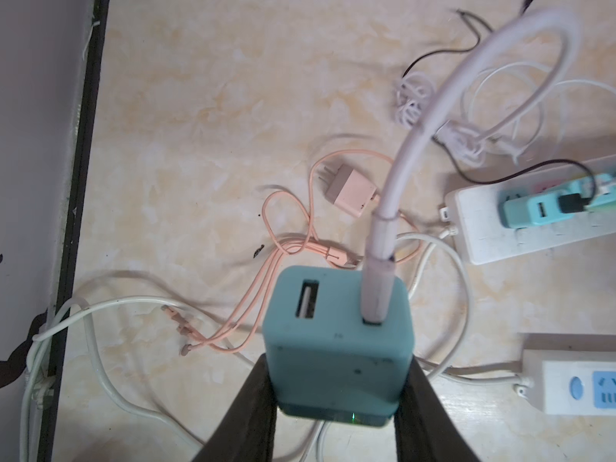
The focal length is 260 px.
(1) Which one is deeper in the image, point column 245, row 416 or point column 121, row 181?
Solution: point column 121, row 181
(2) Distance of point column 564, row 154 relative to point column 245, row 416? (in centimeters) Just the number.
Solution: 41.7
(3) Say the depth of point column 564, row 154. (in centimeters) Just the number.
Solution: 28.6
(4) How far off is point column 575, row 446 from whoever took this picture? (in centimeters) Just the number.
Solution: 26.9
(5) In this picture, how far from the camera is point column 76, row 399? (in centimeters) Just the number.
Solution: 31.2
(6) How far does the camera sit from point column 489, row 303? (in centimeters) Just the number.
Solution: 28.4
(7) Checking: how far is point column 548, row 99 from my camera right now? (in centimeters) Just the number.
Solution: 29.1
